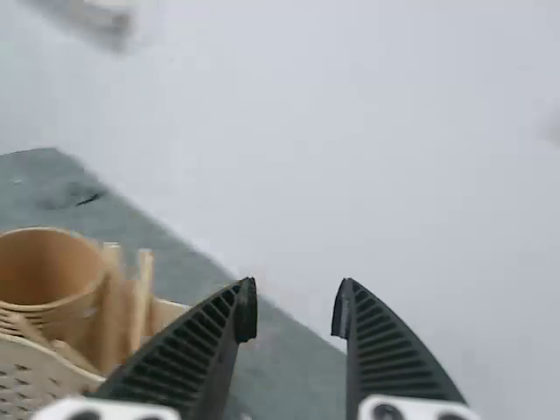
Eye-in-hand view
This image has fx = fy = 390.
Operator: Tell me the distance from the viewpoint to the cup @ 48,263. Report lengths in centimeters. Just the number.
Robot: 30
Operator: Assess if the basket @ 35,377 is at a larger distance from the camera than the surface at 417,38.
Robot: nope
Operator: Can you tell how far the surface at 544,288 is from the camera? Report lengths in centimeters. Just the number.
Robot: 39
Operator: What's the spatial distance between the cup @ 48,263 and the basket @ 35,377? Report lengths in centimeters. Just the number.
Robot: 8
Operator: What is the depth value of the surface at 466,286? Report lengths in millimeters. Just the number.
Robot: 429
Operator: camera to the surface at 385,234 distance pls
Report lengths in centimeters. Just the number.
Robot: 46
